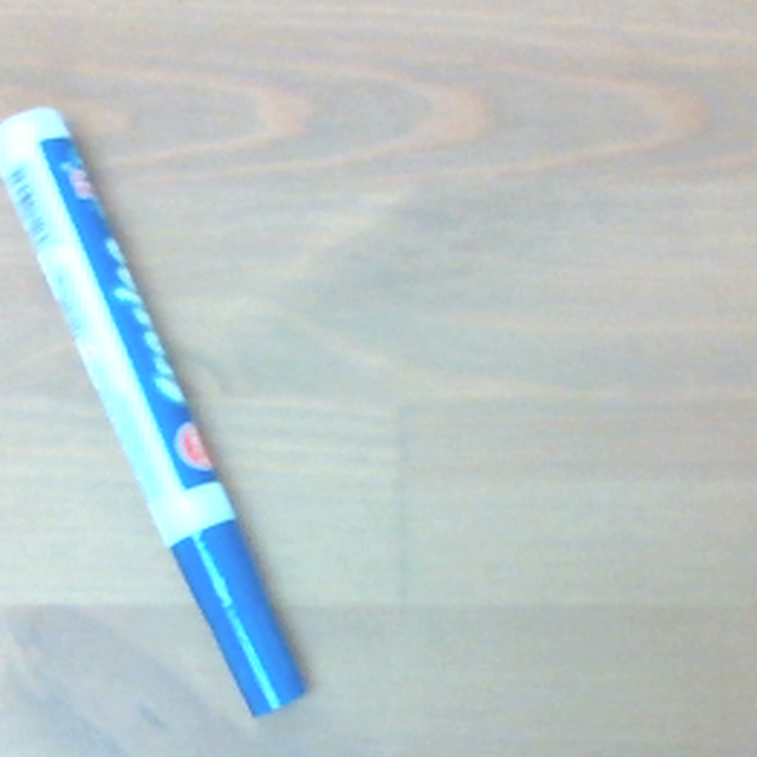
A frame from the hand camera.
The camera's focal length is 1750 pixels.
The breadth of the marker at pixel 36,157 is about 1.6 cm.
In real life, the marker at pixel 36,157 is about 13.6 cm long.
